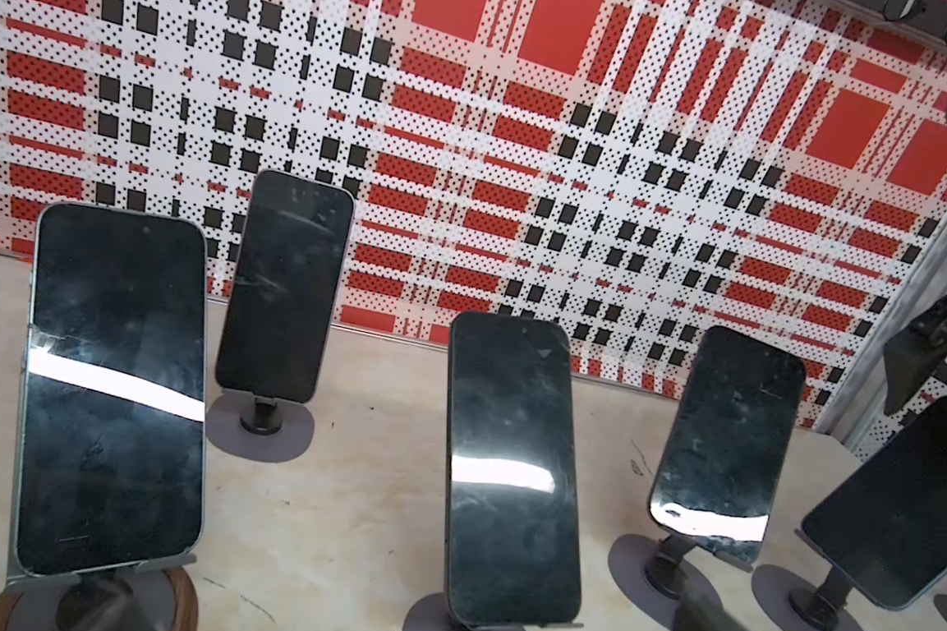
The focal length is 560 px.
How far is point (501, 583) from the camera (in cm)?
27.0
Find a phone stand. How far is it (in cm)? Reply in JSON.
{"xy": [803, 606], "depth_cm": 42.3}
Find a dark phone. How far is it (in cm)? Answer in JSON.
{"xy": [902, 521], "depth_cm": 38.4}
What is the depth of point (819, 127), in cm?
63.3
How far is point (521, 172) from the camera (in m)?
0.633
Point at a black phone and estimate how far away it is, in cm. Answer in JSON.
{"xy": [716, 480], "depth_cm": 37.8}
